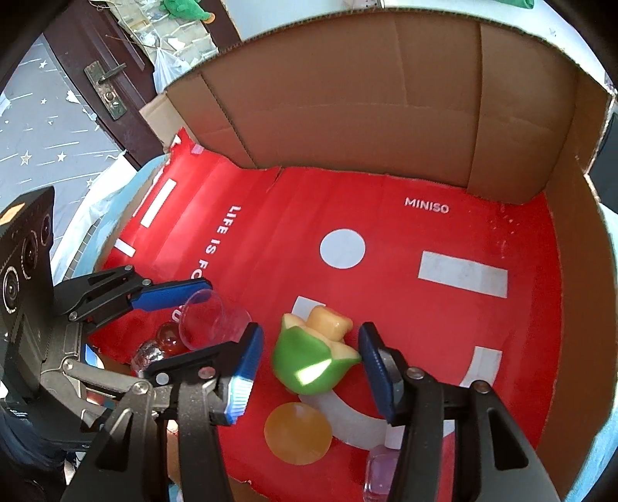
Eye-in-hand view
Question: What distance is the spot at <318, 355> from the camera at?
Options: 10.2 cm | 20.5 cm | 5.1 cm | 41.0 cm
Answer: 10.2 cm

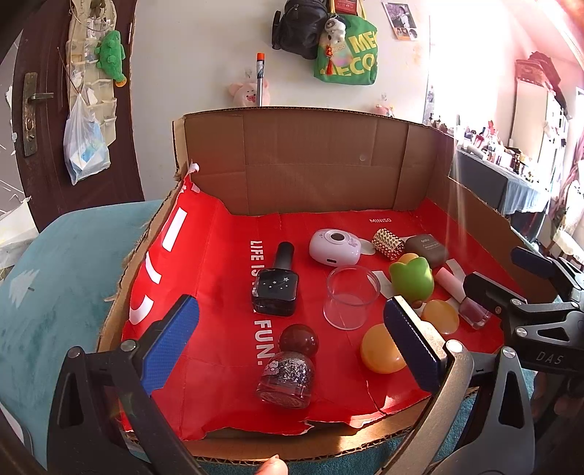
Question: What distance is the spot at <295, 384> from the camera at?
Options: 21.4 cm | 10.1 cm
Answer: 10.1 cm

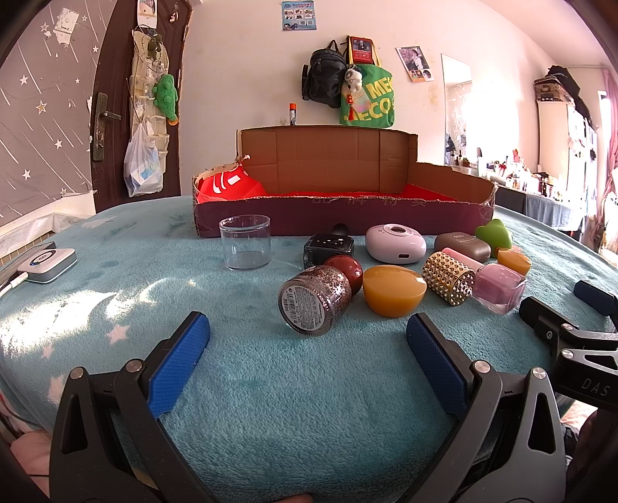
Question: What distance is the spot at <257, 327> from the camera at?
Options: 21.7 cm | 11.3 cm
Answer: 11.3 cm

